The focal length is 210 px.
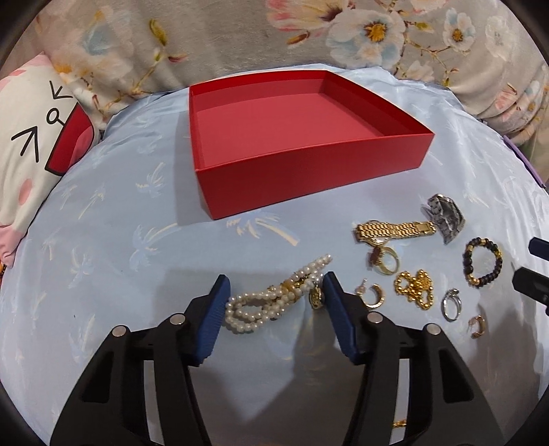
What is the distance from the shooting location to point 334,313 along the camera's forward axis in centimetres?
9.2

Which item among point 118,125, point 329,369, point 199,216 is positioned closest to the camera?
point 329,369

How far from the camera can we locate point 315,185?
16.7 centimetres

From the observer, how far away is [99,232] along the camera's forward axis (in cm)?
15.1

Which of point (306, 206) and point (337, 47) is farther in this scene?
point (337, 47)

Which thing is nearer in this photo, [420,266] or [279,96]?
[420,266]

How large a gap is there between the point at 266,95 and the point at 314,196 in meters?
0.242

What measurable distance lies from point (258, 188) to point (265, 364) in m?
0.113

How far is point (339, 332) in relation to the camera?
8.1cm

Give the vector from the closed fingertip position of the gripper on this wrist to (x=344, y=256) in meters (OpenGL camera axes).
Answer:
(0.048, 0.012, -0.006)

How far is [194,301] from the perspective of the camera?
0.289 ft

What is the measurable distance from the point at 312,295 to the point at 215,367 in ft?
0.230

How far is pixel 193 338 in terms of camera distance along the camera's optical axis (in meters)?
0.067

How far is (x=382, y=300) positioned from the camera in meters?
0.114

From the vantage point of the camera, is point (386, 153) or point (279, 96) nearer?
point (386, 153)

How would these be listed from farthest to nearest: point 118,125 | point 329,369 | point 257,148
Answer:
point 118,125 → point 257,148 → point 329,369

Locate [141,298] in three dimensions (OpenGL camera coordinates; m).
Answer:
(-0.090, -0.051, -0.116)

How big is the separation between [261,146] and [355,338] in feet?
0.666

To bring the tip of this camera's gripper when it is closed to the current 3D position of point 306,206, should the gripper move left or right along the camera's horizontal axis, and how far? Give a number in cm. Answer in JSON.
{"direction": "right", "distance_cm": 2.5}

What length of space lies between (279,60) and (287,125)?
0.265 meters

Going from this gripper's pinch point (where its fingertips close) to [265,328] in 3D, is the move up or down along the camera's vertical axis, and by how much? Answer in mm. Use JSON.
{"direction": "down", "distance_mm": 25}

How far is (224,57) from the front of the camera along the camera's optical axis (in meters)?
0.336

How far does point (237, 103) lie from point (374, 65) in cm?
39.8

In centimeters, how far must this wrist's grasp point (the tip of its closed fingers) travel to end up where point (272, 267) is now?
0.7

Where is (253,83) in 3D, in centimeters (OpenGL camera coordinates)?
(-3.4, 22.6, -28.7)

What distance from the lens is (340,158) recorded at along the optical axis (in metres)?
0.152

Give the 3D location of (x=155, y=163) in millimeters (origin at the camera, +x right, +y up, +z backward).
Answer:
(-141, 71, -215)
